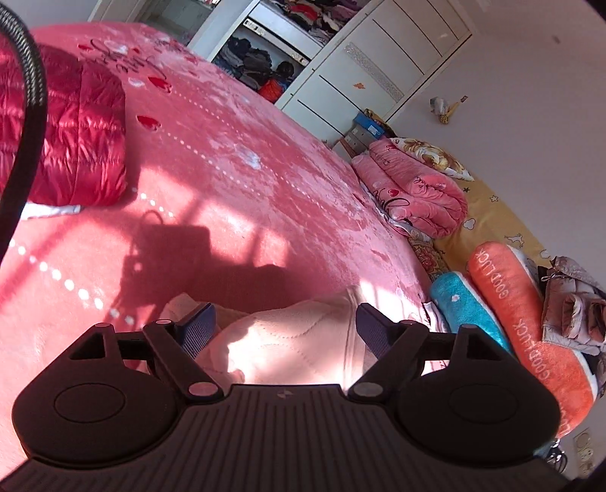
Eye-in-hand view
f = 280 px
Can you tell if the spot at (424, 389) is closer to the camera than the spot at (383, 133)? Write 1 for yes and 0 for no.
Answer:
1
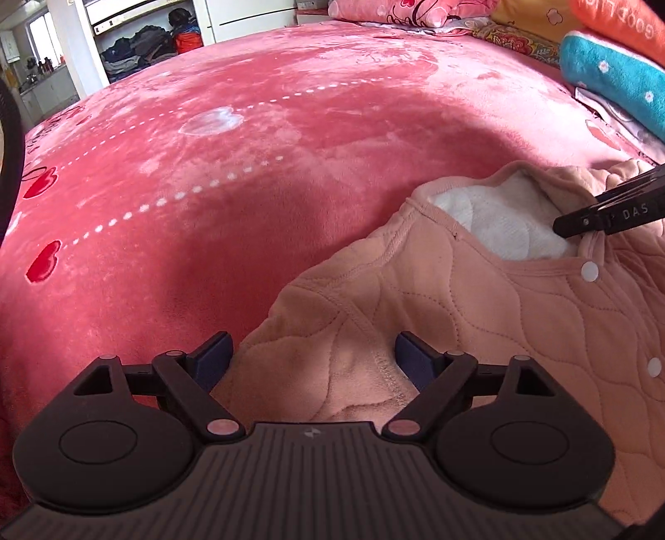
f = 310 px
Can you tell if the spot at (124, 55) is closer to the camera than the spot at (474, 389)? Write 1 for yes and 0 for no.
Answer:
0
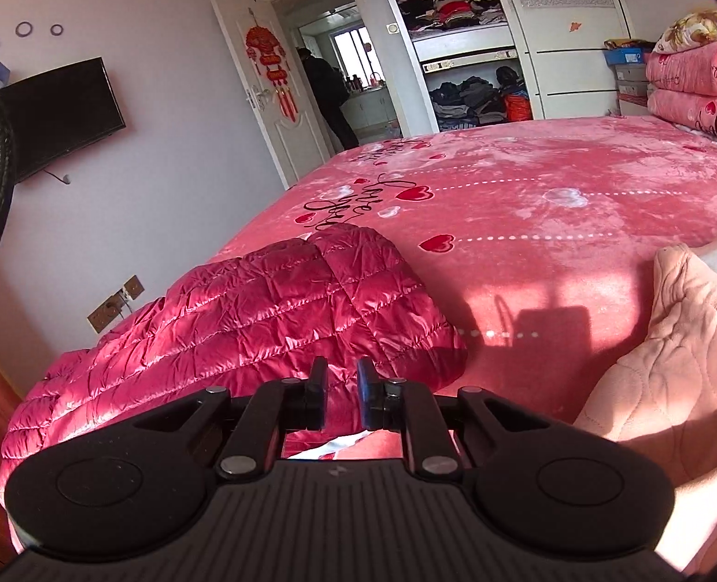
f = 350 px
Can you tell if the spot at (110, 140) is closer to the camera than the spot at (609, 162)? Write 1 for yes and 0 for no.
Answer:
0
